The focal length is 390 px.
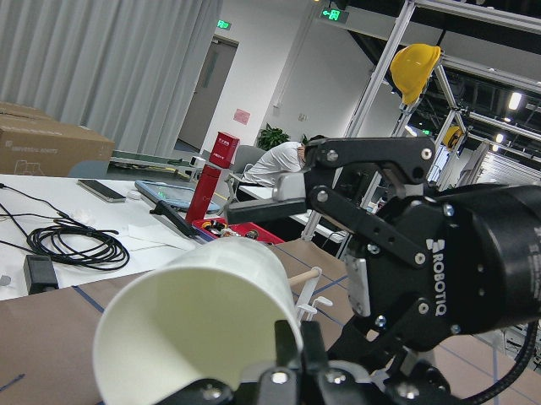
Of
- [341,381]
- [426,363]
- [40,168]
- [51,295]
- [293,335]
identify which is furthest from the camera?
[40,168]

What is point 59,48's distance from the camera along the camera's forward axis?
10.833ft

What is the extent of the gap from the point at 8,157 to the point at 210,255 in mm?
2896

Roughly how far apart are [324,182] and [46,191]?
47.90 inches

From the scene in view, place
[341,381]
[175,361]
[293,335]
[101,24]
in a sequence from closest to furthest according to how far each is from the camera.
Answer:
[341,381] < [293,335] < [175,361] < [101,24]

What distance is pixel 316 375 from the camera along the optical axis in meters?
0.117

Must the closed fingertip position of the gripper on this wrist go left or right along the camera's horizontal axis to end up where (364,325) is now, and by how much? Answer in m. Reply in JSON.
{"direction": "right", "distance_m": 0.034}

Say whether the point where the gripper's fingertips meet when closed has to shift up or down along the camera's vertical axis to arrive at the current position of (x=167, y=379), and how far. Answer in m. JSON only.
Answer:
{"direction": "down", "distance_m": 0.020}

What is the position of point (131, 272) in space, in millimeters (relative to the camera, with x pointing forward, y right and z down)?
(940, -338, 165)

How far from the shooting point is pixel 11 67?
3.085 metres

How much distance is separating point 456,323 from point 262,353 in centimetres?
10.1

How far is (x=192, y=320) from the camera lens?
0.195 metres

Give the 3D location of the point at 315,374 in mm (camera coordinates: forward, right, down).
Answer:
(119, 13, 52)

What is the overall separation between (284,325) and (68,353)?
50.0 cm

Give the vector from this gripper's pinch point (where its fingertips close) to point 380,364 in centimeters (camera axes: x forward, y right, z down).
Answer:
(3.2, 4.1, 2.2)

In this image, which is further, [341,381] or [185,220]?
[185,220]

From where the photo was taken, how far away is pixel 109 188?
1.395 m

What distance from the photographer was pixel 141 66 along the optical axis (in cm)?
397.8

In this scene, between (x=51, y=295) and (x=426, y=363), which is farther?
(x=51, y=295)

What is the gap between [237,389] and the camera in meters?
0.116

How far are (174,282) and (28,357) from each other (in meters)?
0.438

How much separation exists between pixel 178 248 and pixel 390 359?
103.3 centimetres

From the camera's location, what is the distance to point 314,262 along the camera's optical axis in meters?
1.282

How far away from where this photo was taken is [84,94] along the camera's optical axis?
3.654 m

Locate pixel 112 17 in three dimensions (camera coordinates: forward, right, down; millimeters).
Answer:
(3527, -1440, -1689)

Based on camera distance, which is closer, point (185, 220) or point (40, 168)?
point (185, 220)

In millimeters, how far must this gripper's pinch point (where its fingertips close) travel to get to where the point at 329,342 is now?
732
